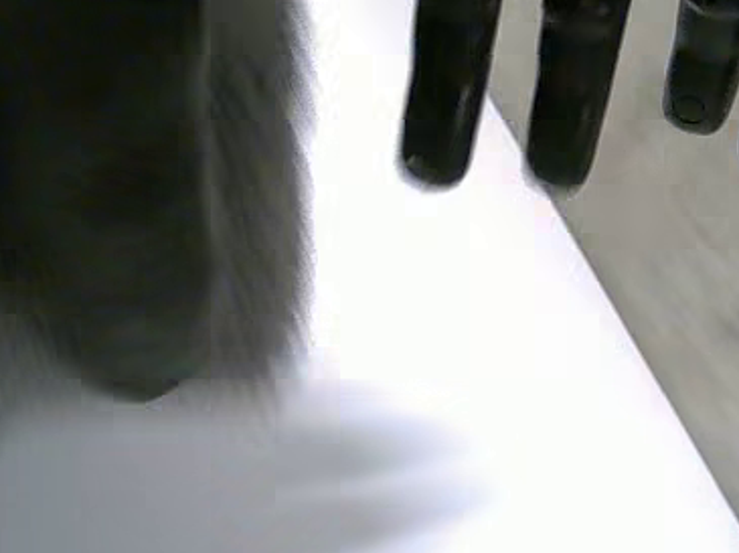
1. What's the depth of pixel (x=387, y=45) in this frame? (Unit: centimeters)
55.5cm
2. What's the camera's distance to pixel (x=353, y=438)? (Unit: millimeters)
320mm
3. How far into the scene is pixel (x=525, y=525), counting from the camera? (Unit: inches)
14.0in
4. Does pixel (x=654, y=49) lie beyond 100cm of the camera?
Nope
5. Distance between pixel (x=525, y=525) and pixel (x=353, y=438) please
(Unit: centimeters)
9.9cm
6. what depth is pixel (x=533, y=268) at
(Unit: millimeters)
511mm
